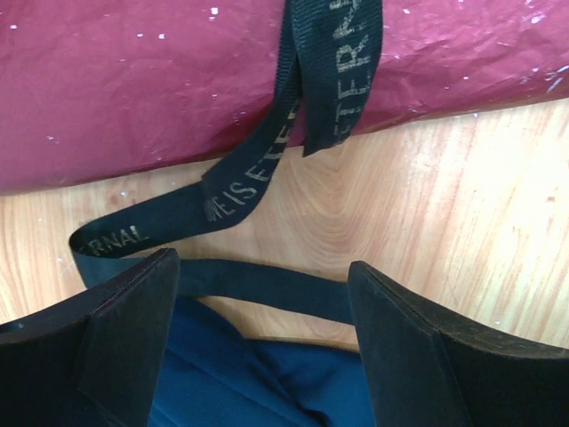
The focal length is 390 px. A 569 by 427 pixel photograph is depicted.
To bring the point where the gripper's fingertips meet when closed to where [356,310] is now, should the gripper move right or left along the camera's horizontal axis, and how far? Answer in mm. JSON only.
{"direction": "right", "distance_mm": 36}

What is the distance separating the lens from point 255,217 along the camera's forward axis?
185 mm

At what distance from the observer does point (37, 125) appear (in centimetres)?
12.9

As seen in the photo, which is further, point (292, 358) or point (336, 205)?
point (292, 358)

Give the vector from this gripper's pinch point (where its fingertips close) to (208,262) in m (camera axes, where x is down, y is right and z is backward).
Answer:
(0.005, -0.029, -0.046)

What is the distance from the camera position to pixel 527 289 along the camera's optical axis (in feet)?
0.589

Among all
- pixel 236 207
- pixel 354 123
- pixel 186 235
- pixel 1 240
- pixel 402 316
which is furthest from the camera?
pixel 1 240

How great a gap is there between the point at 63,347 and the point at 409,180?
143mm

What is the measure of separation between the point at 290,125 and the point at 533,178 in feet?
0.360

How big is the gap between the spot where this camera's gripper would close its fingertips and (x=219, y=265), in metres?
0.052

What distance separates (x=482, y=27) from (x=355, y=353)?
0.157 metres

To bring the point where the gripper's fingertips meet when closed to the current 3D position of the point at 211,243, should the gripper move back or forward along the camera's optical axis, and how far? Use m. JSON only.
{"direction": "forward", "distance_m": 0.045}

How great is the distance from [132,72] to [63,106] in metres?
0.029

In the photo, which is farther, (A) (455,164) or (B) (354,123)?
(A) (455,164)

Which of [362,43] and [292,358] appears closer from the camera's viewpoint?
[362,43]

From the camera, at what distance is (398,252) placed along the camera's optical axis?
18.2cm

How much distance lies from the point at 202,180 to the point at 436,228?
0.106 metres

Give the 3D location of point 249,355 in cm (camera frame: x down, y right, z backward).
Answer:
(7.5, -1.9, -20.0)

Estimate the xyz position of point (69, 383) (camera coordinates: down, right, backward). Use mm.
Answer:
(35, -44, -74)

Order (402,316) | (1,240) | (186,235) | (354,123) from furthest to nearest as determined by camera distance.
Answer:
(1,240) → (186,235) → (354,123) → (402,316)

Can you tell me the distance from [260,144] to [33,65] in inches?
3.13

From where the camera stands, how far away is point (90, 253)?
0.647 ft

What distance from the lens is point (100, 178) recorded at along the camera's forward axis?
0.479ft

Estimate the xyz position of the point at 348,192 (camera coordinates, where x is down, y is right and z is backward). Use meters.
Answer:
(-0.009, 0.028, -0.175)

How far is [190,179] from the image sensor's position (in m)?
0.183

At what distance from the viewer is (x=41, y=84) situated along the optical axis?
0.122 meters

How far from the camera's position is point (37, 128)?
12.9 centimetres
